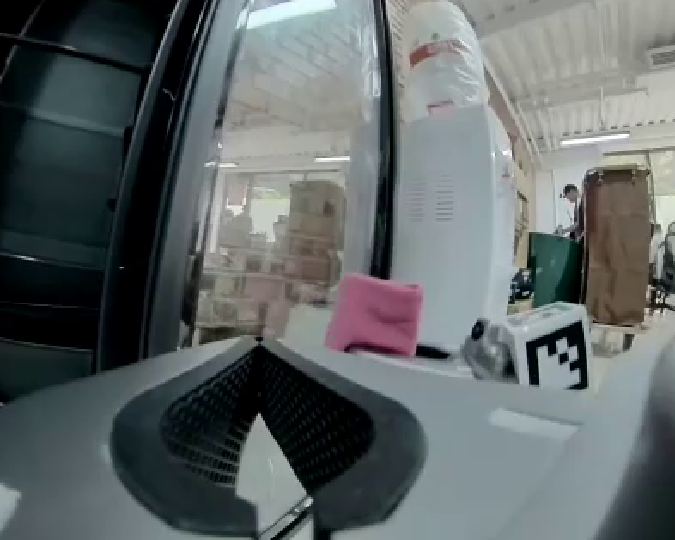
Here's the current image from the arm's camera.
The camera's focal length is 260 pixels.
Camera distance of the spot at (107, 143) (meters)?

0.287m.

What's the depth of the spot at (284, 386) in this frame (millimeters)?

95mm.

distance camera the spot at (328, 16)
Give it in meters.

0.274m.

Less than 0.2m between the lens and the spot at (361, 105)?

No.

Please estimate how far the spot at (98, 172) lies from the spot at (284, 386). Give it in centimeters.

46.1cm.

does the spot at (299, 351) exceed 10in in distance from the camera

No.

